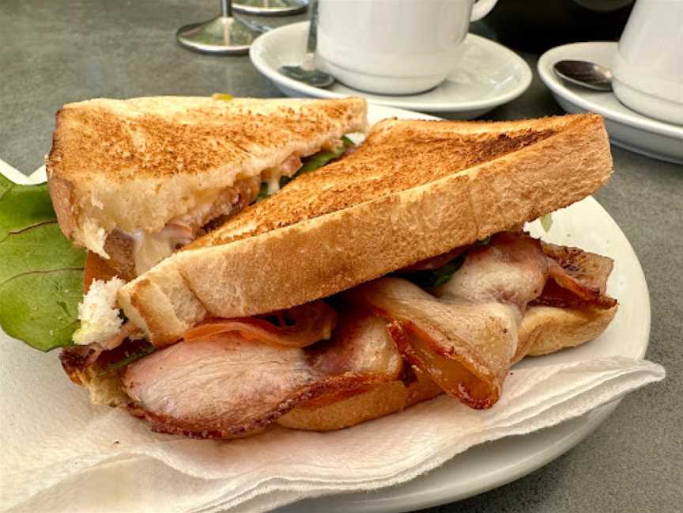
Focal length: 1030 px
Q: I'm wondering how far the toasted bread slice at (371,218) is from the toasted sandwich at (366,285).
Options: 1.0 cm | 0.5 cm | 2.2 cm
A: 2.2 cm
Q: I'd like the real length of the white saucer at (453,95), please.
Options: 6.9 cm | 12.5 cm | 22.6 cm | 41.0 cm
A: 12.5 cm
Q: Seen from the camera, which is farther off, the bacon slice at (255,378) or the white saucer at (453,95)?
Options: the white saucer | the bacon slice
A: the white saucer
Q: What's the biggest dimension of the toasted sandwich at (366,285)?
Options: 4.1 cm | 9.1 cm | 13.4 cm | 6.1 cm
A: 13.4 cm
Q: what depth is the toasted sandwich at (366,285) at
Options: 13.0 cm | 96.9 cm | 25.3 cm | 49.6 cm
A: 25.3 cm
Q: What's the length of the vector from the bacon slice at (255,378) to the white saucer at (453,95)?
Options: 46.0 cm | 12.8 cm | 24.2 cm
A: 24.2 cm
